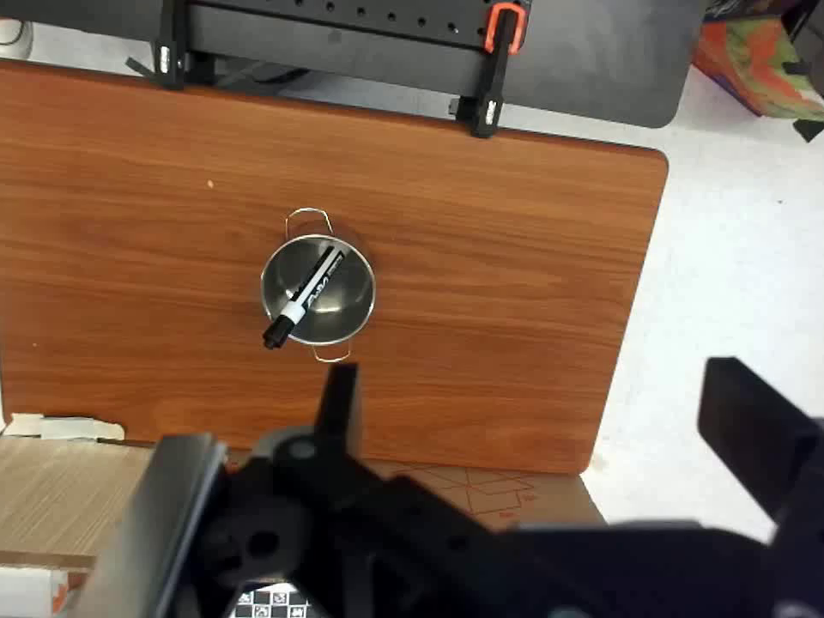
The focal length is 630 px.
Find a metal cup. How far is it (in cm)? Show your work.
Position in the image: (346, 302)
Opposite edges: (269, 258), (372, 312)
Size in pixels = sqrt((372 - 269)^2 + (312 - 258)^2) = 116 px
Real size ≈ 9.8 cm
Distance = focal length * real size / size in pixels = 630 * 9.8 / 116 = 53.2 cm
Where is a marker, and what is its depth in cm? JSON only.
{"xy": [311, 290], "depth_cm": 49.6}
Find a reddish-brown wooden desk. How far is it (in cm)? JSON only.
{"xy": [492, 282], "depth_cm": 59.1}
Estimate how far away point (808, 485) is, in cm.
9.9
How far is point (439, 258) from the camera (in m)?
0.579
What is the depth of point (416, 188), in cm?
55.6
